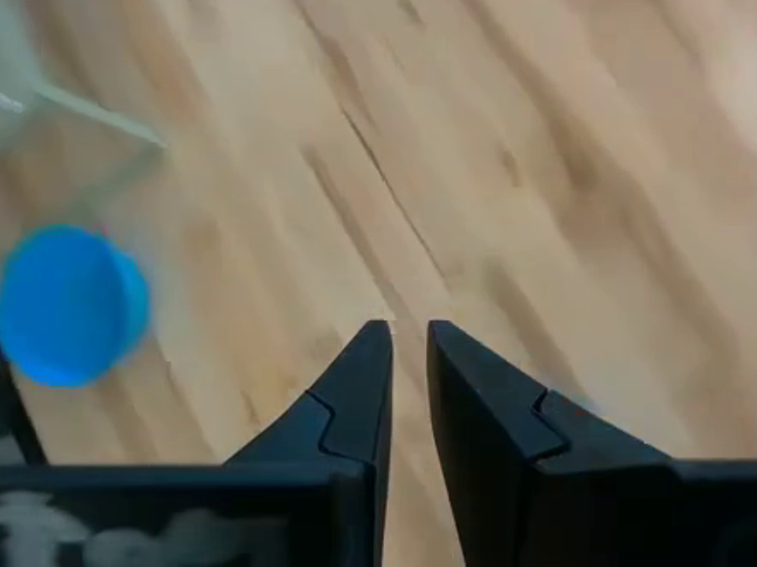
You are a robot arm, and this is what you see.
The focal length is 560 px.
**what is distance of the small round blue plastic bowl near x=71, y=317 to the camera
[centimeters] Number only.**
46.0

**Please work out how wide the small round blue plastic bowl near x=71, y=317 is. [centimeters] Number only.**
12.2

